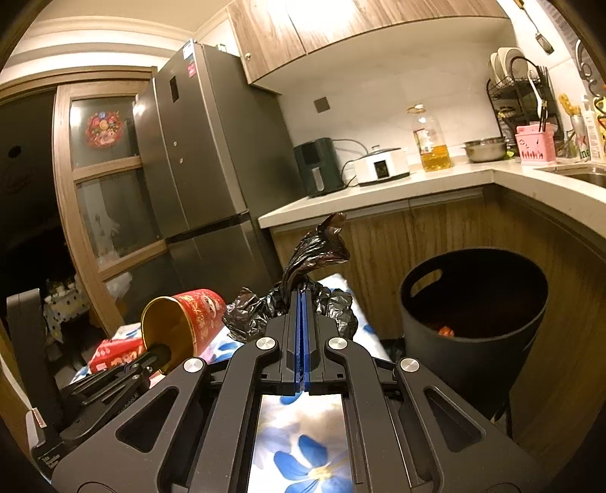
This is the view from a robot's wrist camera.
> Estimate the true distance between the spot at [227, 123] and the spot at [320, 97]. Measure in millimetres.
674 mm
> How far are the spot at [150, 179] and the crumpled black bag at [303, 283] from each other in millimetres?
1433 mm
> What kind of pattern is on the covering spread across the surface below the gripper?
It has blue flowers on a white background.
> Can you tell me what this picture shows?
It shows a kitchen with wooden cabinets, a tall grey fridge and a cluttered counter, seen from behind a black gripper that is over a flowered cloth with a black plastic bag and a tipped red container.
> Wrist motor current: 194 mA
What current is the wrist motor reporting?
194 mA
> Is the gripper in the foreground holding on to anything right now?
It seems to be pinching or touching a black plastic bag at its tips, though it's hard to tell how firmly.
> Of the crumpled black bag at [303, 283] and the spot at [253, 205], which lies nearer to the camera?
The crumpled black bag at [303, 283]
